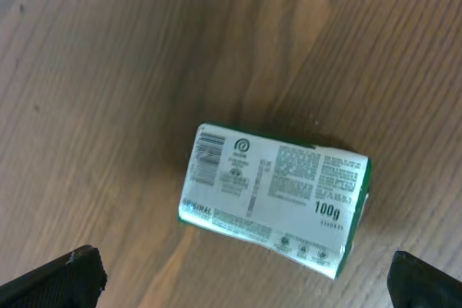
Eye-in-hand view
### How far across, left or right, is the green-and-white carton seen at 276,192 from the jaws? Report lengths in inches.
right by 0.6

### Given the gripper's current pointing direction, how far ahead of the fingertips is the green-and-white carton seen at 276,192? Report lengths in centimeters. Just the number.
5.0

